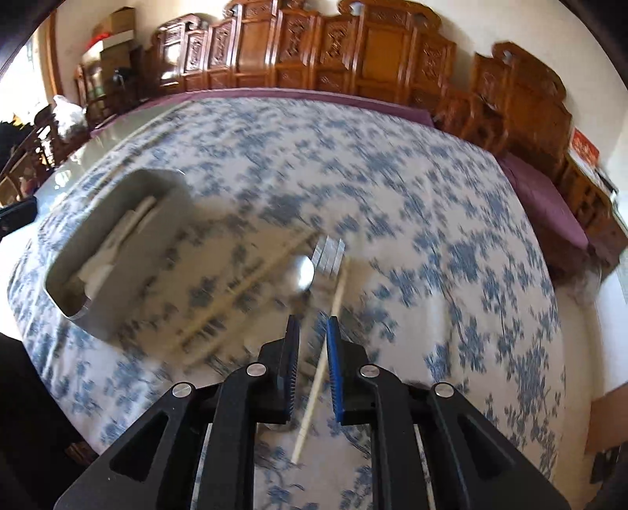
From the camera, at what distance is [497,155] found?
1.766 feet

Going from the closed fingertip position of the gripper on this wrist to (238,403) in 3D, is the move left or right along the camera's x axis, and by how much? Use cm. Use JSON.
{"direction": "left", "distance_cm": 2.3}

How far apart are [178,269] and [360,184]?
257 mm

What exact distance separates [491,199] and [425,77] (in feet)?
3.119

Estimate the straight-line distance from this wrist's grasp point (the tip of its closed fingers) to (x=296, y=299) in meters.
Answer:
0.089

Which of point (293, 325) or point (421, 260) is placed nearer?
point (293, 325)

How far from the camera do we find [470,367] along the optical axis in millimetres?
179

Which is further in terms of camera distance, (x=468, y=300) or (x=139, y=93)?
(x=139, y=93)

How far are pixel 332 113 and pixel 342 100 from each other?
22.60 inches

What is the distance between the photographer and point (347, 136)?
0.421 m

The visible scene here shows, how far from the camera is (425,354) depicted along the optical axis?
0.188 metres

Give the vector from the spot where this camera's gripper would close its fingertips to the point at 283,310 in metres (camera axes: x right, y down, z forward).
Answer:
(-0.026, 0.004, 0.080)

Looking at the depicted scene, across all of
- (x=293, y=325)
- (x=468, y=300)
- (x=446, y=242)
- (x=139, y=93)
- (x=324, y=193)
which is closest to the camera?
(x=293, y=325)

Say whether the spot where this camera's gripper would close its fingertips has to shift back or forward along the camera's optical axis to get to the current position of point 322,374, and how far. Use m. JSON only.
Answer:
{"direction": "forward", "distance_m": 0.047}

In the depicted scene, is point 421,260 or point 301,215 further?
point 301,215

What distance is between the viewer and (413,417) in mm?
62

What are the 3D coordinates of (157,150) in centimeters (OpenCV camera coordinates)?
(-32.4, -24.0, 38.9)

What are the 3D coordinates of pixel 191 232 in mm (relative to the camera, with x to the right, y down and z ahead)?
(-143, -38, 258)

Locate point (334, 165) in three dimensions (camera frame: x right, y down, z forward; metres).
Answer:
(0.034, -0.154, 0.351)

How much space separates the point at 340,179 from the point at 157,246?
253 millimetres

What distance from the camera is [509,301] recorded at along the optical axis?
0.222 meters

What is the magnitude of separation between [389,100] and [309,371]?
1.257m

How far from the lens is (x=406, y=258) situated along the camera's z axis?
0.822 feet

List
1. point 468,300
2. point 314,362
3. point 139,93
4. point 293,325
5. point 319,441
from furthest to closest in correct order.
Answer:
1. point 139,93
2. point 468,300
3. point 314,362
4. point 319,441
5. point 293,325

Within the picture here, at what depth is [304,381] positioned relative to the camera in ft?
0.570

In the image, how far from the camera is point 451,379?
174 mm

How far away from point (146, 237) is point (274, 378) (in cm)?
20.8
